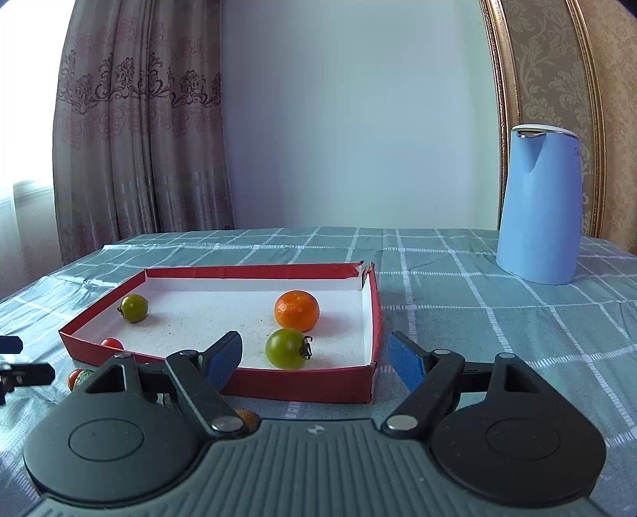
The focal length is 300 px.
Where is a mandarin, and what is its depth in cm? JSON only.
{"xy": [297, 309], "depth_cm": 27.4}
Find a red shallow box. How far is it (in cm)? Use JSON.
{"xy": [195, 306], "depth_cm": 34.3}
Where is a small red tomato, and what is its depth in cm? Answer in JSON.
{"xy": [109, 341], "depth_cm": 22.8}
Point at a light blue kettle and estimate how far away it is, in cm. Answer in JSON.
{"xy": [540, 225], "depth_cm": 33.2}
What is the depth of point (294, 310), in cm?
27.4
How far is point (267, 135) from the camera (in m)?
1.240
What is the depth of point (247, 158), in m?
1.325
